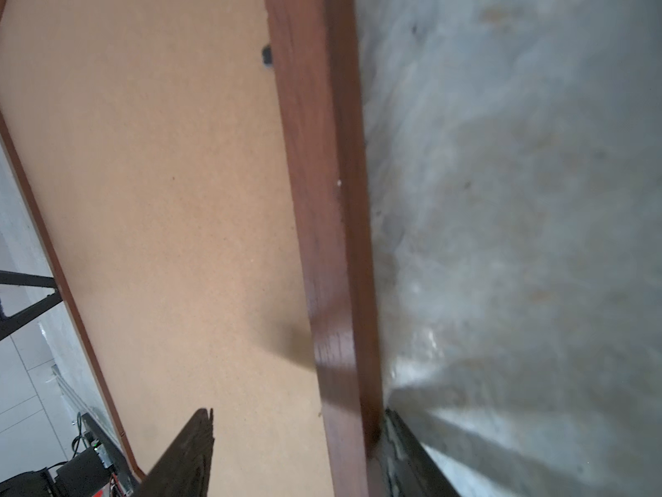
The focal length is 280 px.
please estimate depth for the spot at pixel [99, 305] 0.228 metres, roughly.
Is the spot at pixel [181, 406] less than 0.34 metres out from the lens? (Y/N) Y
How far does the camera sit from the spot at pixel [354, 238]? The spot at pixel [354, 238] sits about 0.077 metres away.
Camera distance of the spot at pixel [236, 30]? Around 0.082 metres.
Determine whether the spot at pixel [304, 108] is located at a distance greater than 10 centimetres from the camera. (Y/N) N
